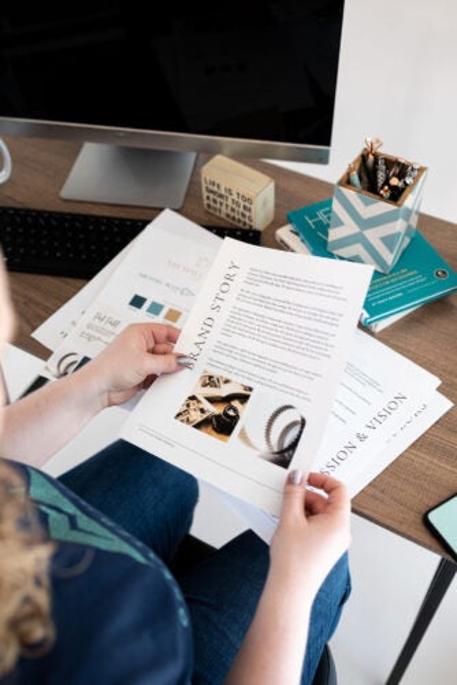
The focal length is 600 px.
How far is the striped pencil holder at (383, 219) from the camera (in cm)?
75.4
